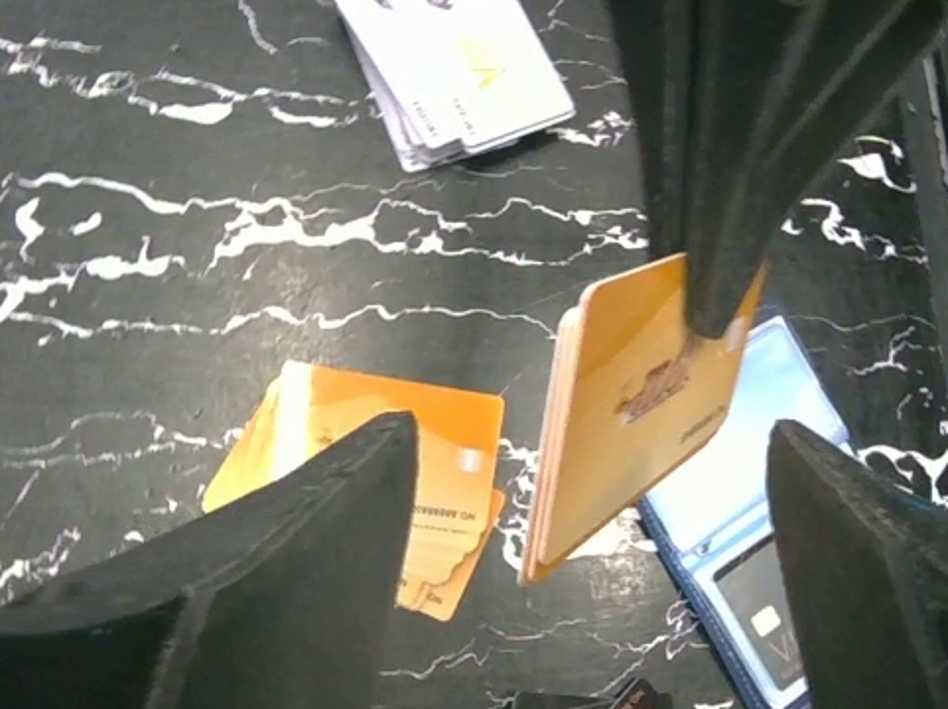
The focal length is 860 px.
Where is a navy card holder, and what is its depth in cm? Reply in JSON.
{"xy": [704, 505], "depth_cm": 35.1}
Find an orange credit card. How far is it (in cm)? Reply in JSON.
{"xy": [641, 377], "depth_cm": 15.9}
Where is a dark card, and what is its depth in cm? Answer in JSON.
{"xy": [751, 580], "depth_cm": 34.7}
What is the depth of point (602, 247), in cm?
38.3
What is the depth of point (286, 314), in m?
0.341
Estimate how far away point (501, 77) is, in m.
0.375
